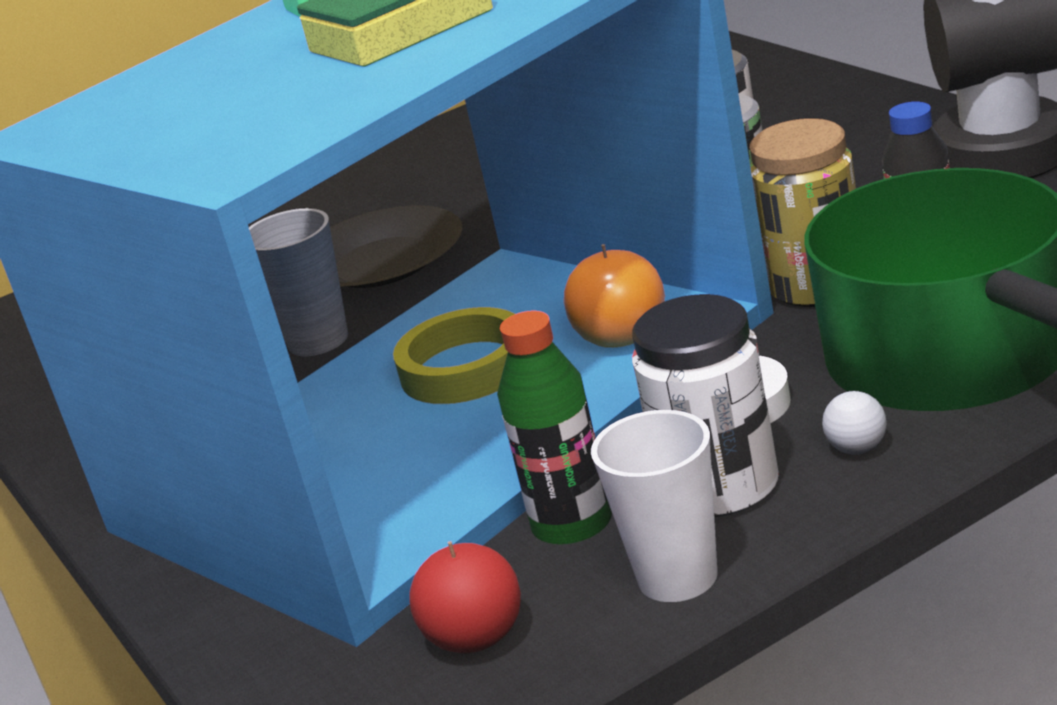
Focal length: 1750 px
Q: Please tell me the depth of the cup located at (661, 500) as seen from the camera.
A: 0.975m.
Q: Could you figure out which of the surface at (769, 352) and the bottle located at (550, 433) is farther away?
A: The surface at (769, 352).
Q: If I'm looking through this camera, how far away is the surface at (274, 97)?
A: 1.046m.
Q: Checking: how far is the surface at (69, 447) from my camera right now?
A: 1.341m.
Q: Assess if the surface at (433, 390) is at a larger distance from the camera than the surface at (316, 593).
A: Yes.
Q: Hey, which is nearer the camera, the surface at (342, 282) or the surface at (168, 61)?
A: The surface at (168, 61).
